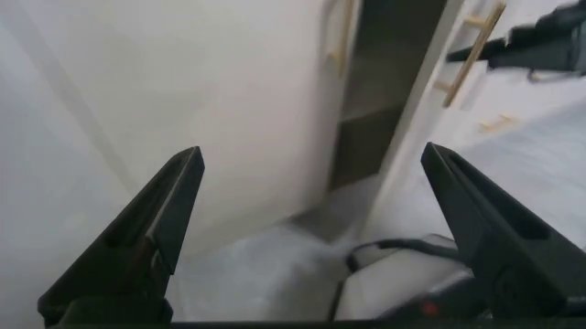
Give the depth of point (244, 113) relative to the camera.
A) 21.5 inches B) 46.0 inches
A) 21.5 inches
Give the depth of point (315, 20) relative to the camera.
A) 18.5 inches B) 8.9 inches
A) 18.5 inches
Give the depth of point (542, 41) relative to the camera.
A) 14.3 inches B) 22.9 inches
A) 14.3 inches
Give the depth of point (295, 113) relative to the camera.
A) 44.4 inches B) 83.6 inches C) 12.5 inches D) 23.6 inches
D) 23.6 inches
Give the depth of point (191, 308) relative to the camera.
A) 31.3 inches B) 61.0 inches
A) 31.3 inches
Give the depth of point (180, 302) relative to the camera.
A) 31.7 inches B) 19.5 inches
A) 31.7 inches
